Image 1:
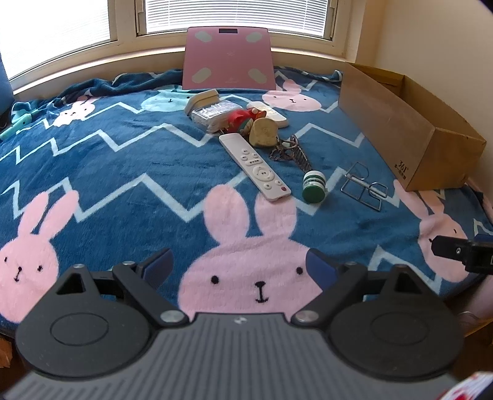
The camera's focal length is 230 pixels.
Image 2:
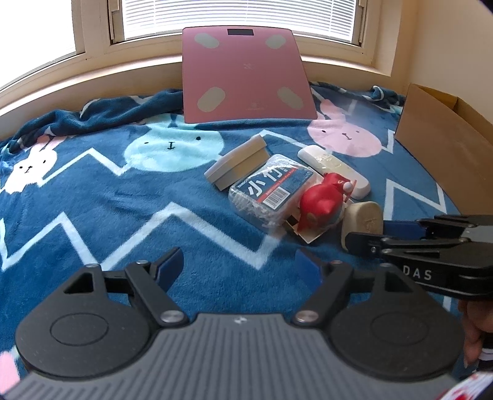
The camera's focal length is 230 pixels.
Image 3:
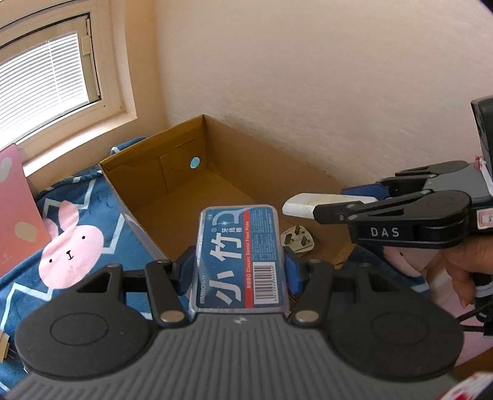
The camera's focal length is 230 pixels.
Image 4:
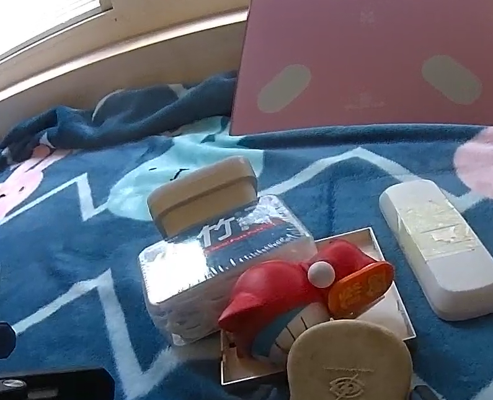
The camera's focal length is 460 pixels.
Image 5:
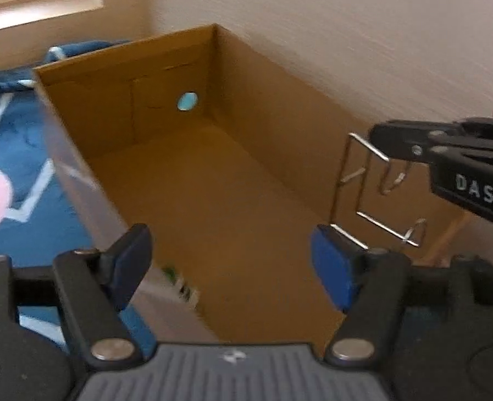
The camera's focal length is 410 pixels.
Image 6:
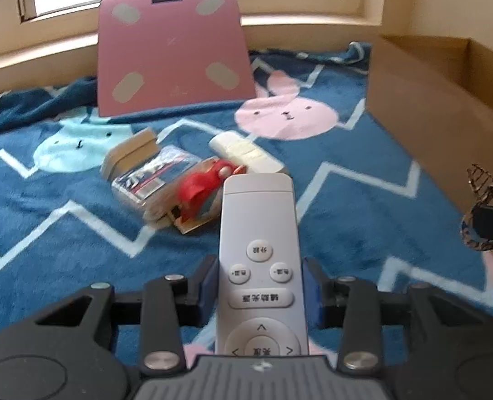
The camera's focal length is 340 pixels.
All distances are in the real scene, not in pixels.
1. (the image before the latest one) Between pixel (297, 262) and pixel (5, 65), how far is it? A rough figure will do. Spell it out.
Forty-six centimetres
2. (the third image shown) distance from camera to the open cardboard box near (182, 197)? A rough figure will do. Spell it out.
Forty-three centimetres
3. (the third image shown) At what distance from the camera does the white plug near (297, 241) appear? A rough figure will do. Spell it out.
Thirty-three centimetres
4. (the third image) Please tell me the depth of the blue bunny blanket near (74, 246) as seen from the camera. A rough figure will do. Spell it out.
Thirty-four centimetres
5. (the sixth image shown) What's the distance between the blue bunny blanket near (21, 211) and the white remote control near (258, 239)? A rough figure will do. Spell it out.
Thirty-two centimetres
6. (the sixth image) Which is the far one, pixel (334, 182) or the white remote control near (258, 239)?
Pixel (334, 182)
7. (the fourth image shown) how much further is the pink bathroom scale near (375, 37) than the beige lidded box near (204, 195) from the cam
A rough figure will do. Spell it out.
Sixteen centimetres
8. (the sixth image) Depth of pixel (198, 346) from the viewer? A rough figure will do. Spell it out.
Twenty-three centimetres
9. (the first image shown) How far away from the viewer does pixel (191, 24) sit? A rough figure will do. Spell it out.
Sixty-one centimetres
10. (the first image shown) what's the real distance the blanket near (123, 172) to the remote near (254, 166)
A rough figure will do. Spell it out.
Twenty centimetres
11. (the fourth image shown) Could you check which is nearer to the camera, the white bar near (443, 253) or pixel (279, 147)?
The white bar near (443, 253)
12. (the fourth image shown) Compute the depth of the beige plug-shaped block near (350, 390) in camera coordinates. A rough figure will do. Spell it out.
Fifteen centimetres
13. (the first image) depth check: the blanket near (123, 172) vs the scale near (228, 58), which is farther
The scale
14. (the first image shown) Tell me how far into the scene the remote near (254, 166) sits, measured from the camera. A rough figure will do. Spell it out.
Thirty-two centimetres
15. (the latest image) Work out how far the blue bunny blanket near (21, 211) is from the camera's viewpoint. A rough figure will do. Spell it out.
Thirty-three centimetres
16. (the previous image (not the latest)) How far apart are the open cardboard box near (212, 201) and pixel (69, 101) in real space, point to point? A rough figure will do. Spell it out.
Eighteen centimetres
